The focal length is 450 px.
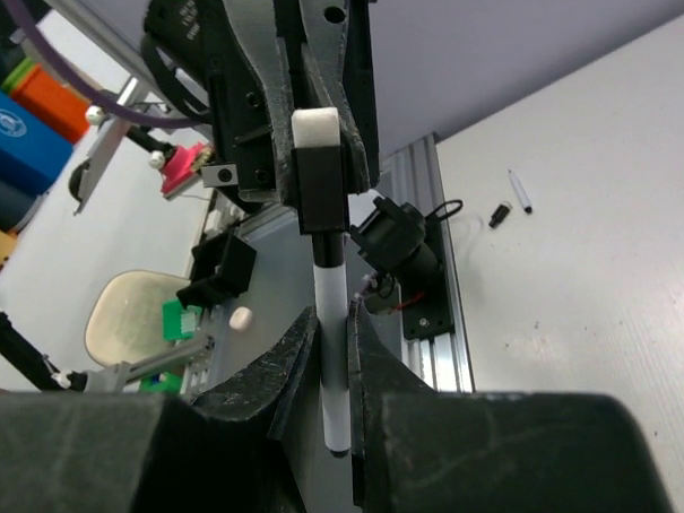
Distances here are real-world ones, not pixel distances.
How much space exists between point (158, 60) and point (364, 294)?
48.5cm

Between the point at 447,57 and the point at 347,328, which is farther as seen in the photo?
the point at 447,57

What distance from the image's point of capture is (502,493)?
2.9 centimetres

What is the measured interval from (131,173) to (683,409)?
2.90 meters

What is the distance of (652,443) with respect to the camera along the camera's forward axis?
1.233ft

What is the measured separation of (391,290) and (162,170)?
1.06 m

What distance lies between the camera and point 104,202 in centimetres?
250.7

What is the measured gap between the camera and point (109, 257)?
7.861ft

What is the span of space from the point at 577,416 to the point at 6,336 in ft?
3.78

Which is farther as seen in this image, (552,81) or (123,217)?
(123,217)

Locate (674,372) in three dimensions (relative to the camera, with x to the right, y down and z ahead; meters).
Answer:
(0.303, 0.106, 0.393)

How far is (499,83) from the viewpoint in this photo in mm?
708

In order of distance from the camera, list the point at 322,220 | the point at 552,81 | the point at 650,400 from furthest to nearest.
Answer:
the point at 552,81 > the point at 650,400 > the point at 322,220

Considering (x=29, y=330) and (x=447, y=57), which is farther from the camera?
(x=29, y=330)

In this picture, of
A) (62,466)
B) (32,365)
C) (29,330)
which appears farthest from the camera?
(29,330)

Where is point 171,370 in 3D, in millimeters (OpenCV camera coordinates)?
(-351, 234, 915)

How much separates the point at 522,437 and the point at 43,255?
2583 millimetres

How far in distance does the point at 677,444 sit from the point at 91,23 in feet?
2.76

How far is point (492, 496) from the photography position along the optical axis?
1.16 inches

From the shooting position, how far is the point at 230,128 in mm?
192

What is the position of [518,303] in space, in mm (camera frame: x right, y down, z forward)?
(211, 56, 525)

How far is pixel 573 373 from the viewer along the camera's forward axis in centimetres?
44.6

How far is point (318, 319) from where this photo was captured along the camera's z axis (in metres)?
0.13
